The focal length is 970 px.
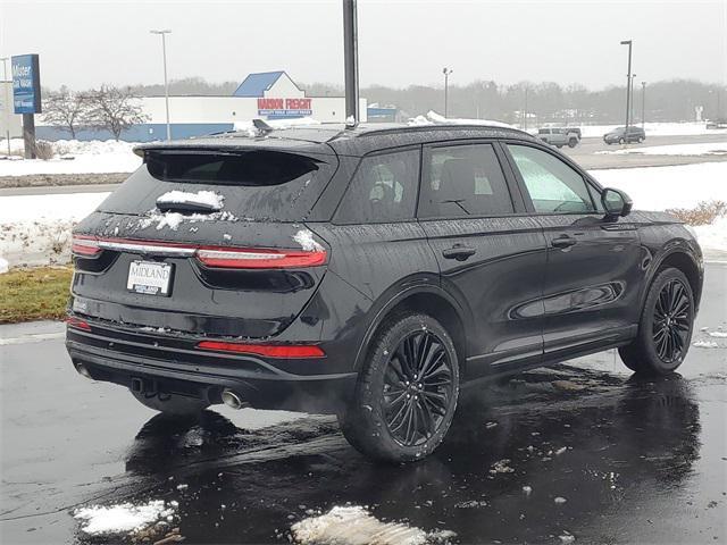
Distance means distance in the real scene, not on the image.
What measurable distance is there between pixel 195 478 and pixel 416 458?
3.67ft

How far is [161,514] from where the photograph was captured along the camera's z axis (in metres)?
4.29

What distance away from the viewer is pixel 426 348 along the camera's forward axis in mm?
5051

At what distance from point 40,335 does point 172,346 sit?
164 inches

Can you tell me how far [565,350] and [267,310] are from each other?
2.31 metres

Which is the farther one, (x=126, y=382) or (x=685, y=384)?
(x=685, y=384)

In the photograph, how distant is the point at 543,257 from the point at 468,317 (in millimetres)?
778

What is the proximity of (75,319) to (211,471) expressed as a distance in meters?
1.11

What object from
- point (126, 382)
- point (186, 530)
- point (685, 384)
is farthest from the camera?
point (685, 384)

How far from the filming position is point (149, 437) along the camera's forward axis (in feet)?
18.2

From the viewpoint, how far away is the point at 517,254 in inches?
219

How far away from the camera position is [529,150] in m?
6.09

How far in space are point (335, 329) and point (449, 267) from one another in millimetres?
870

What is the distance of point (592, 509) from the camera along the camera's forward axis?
4.39m

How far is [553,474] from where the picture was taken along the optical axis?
4.88m

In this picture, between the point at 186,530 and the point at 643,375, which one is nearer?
the point at 186,530

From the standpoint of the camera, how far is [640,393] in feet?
21.5

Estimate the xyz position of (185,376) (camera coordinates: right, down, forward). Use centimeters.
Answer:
(-84, 49, 460)

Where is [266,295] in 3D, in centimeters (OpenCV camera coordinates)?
(-45, 11, 446)

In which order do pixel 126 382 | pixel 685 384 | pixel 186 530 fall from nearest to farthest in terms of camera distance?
pixel 186 530 → pixel 126 382 → pixel 685 384

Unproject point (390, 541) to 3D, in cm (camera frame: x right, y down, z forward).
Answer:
(11, 111, 399)

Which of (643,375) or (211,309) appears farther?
(643,375)

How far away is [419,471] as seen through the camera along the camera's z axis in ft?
16.1
